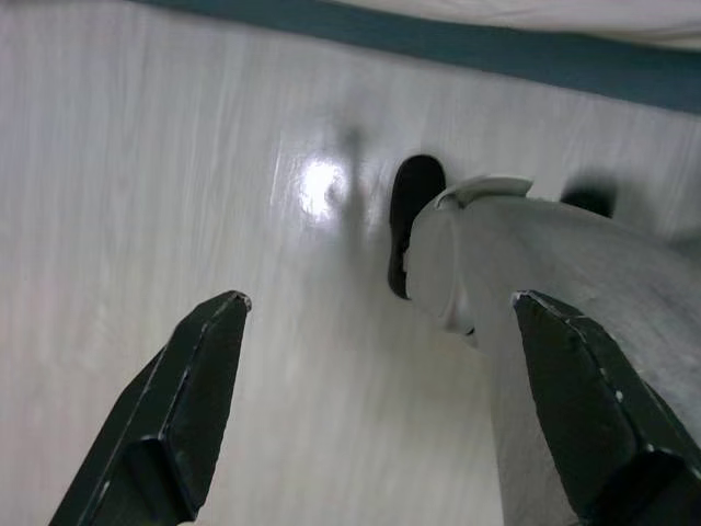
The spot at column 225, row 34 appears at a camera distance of 53.5 cm.
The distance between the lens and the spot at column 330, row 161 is 57.2 cm.
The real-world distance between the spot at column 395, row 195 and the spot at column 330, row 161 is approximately 9.5 cm.
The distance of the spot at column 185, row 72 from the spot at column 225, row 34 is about 6.8 cm.
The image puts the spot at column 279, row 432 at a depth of 65.1 cm.
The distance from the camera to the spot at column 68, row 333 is 61.2 cm.
